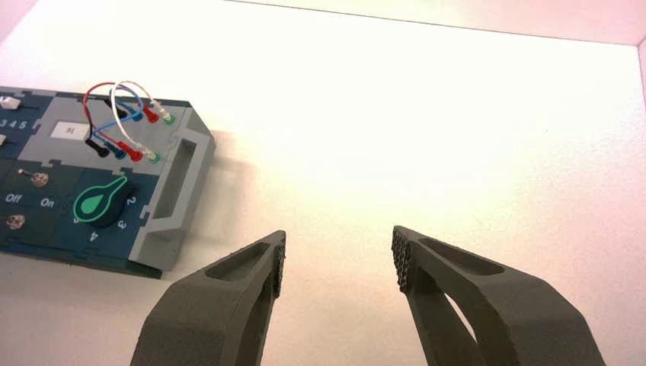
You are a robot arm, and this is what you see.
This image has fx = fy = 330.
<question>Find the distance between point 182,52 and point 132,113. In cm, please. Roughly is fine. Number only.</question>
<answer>22</answer>
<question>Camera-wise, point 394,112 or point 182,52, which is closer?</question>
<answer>point 394,112</answer>
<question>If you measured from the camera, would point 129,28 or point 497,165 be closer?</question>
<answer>point 497,165</answer>
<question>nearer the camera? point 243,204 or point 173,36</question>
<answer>point 243,204</answer>
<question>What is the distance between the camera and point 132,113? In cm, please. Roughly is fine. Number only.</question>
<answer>41</answer>
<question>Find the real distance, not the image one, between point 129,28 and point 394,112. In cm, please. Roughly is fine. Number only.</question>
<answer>53</answer>
